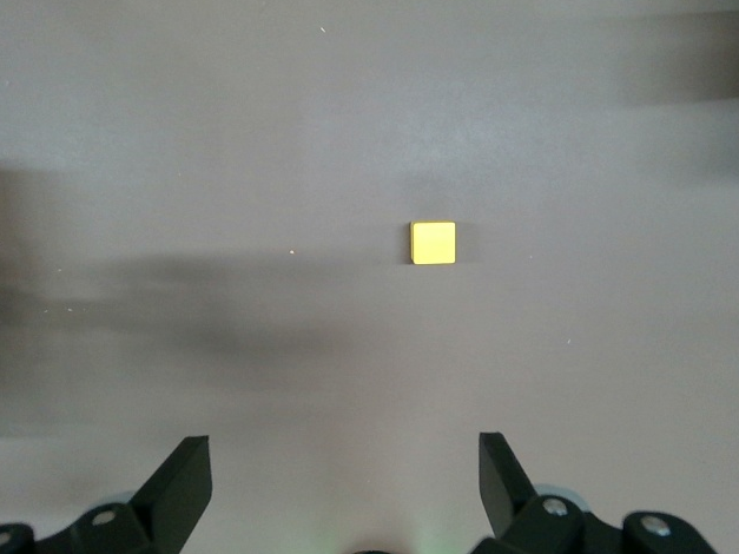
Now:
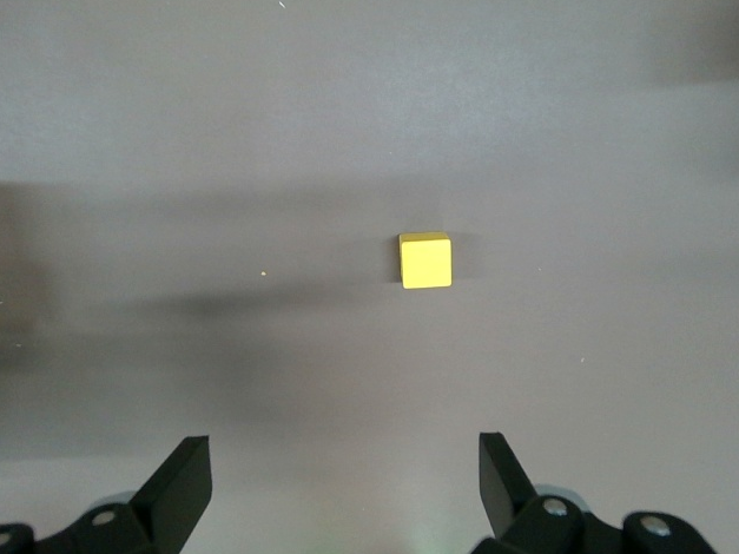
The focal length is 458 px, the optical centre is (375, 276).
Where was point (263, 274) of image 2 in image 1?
[291, 252]
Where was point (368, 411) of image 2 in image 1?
[377, 384]
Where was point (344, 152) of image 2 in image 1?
[367, 150]
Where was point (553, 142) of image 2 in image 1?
[541, 147]
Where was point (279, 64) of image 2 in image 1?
[318, 76]
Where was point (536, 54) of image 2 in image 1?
[527, 76]
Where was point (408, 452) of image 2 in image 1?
[412, 425]
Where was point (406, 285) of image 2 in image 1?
[415, 261]
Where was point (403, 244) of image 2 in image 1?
[414, 225]
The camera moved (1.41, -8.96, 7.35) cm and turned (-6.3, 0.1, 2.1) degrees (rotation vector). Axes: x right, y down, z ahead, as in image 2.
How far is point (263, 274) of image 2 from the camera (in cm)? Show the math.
Same point in image 1: (291, 252)
Lens distortion: small
Corrected for the turn = (291, 252) rotated by (6.3, -0.1, -2.1) degrees = (287, 204)
Parallax in y = 204 - 274 = -70 px
Pixels from centre = 204 - 276 = -72 px
Depth = (focal length * move down - pixels from centre * move ahead) / parallax = (458 * (-8.96) - (-72) * 7.35) / (-70) = (-4103.68 - (-529.2)) / (-70) = -3574.48 / (-70) = 51.1 cm
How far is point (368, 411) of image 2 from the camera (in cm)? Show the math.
Same point in image 1: (377, 384)
Lens distortion: small
Corrected for the turn = (377, 384) rotated by (6.3, -0.1, -2.1) degrees = (379, 332)
Parallax in y = 332 - 411 = -79 px
Pixels from centre = 332 - 276 = 56 px
Depth = (focal length * move down - pixels from centre * move ahead) / parallax = (458 * (-8.96) - 56 * 7.35) / (-79) = (-4103.68 - 411.6) / (-79) = -4515.28 / (-79) = 57.2 cm
